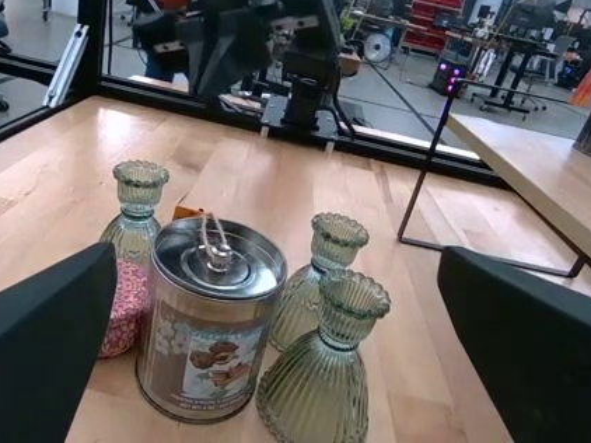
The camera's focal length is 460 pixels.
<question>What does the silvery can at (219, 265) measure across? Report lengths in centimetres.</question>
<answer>6.4</answer>
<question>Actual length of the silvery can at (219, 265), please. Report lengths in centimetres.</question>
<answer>11.1</answer>
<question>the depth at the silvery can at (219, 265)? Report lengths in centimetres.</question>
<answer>23.1</answer>
